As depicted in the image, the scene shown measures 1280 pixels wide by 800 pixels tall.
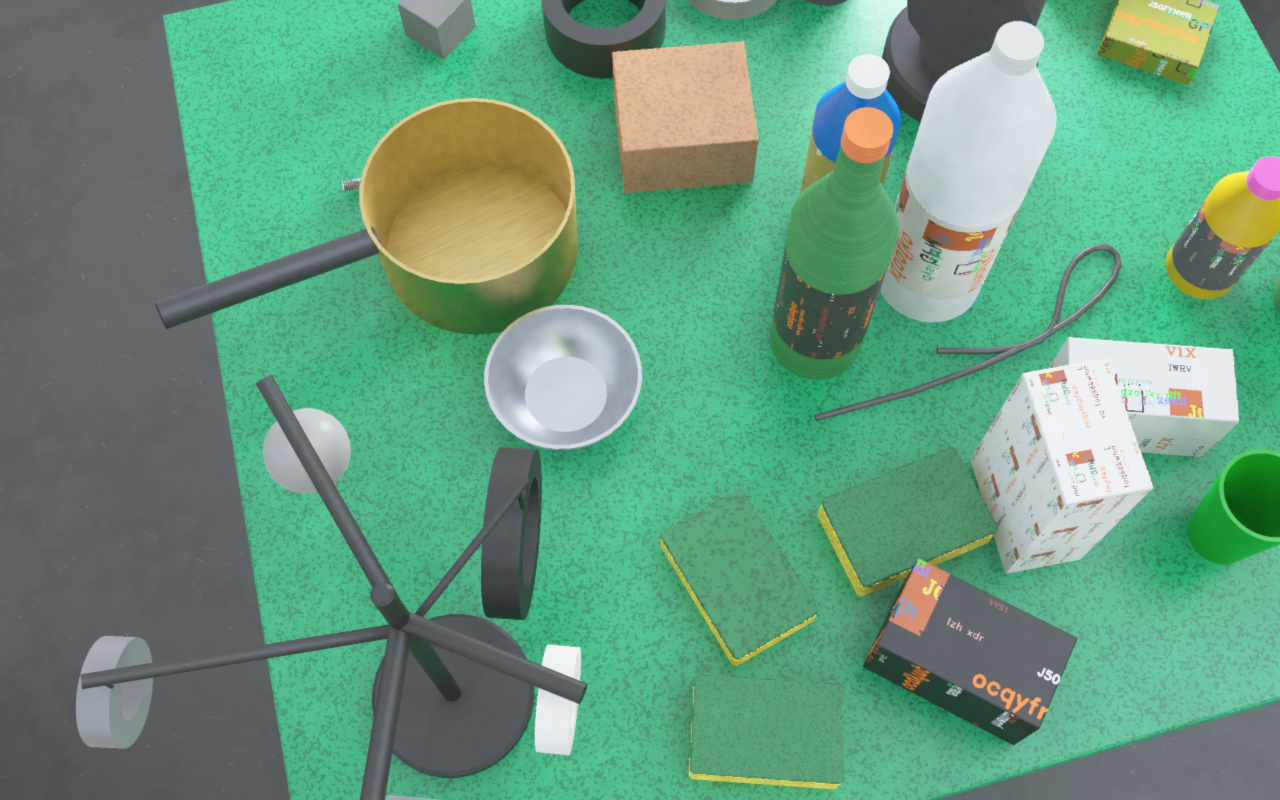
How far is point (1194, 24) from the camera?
47.50 inches

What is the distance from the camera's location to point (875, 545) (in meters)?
1.015

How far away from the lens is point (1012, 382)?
110.2 centimetres

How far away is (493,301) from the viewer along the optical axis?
3.511 ft

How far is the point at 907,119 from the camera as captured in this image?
3.944ft

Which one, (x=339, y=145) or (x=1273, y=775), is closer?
(x=339, y=145)

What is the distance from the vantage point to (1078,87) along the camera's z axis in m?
1.214

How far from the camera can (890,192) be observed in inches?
46.17

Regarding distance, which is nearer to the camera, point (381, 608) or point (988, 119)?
point (381, 608)

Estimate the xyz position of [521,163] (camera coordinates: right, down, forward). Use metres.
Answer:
(-0.102, -0.203, 1.167)

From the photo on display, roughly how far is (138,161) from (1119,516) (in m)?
1.690

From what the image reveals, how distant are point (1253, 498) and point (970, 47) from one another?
0.418m

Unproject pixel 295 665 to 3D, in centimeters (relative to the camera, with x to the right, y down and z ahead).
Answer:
(-25.8, 19.9, 101.7)

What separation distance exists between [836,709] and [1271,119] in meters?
0.669

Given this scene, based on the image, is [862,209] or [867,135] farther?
[862,209]

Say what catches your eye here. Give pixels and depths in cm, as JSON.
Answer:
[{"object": "box", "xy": [970, 653], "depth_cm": 94.1}, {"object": "block", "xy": [437, 23], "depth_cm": 119.1}]

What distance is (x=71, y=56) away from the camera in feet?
7.234

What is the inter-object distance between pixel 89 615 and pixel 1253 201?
5.009ft
